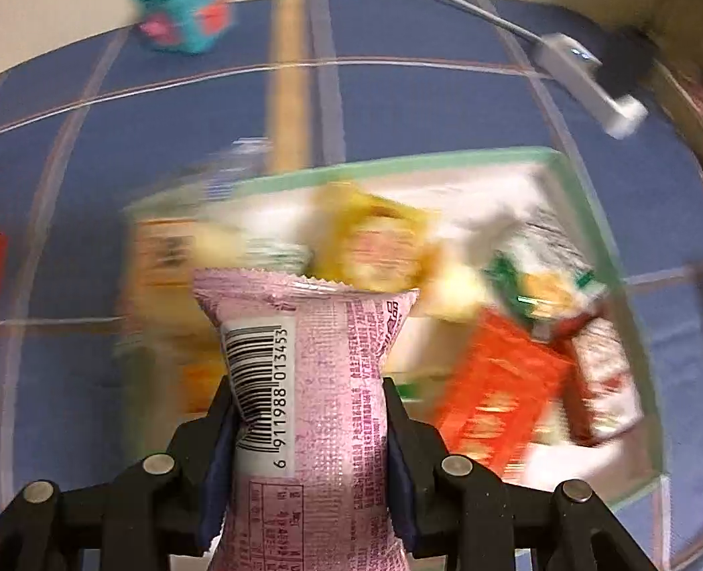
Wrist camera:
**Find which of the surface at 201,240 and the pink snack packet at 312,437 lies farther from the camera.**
surface at 201,240

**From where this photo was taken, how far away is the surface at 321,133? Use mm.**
289

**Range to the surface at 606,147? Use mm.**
302

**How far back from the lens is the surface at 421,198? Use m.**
0.268

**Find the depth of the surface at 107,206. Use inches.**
10.3

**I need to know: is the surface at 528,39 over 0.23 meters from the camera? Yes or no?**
Yes.

